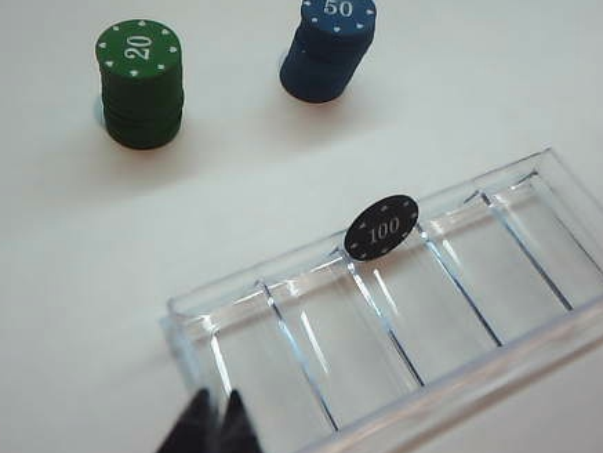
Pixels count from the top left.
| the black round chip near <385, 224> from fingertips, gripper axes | 2.2 inches right, 3.1 inches down and 6.6 inches forward |
